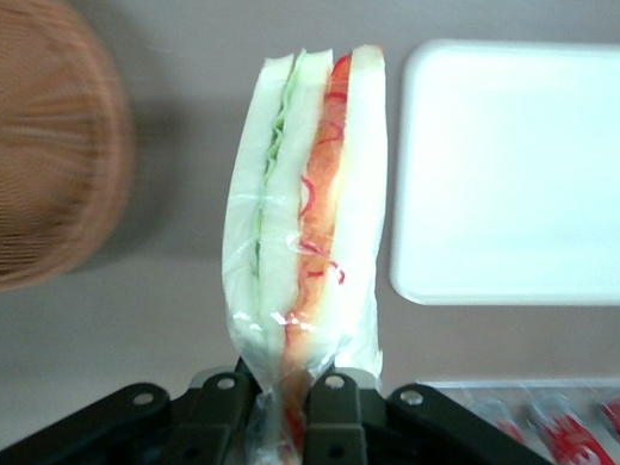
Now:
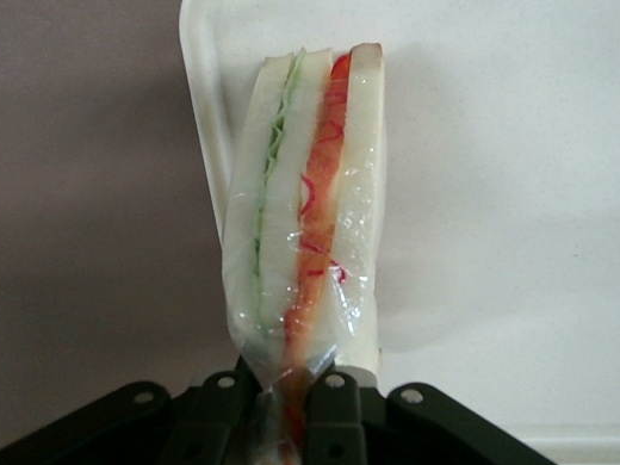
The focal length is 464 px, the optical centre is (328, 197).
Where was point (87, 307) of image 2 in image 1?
hidden
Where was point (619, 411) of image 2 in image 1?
[563, 273]
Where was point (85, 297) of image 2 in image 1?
hidden
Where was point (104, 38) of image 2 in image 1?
hidden
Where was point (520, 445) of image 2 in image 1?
on the gripper
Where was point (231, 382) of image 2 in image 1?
on the gripper
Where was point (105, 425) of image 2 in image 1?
on the gripper
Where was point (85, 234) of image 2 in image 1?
hidden
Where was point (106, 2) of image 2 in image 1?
hidden
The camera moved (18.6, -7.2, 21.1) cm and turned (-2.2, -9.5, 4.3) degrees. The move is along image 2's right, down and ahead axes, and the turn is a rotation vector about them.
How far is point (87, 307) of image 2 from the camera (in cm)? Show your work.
Same point in image 1: hidden, so can't triangulate
Depth by eye ≈ 25.2 cm
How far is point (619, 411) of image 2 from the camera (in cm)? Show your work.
Same point in image 1: (563, 273)
Lens distortion: small
Without the rotation = (563, 273) rotated by (2.2, 9.5, -4.3) degrees = (673, 239)
Disparity in y = 239 − 411 = -172 px
Pixels from centre = 239 − 197 = 42 px
Depth = (focal length × move down − pixels from centre × move ahead) / disparity = (464 × (-7.2) − 42 × 21.1) / (-172) = (-3340.8 − 886.2) / (-172) = -4227 / (-172) = 24.6 cm
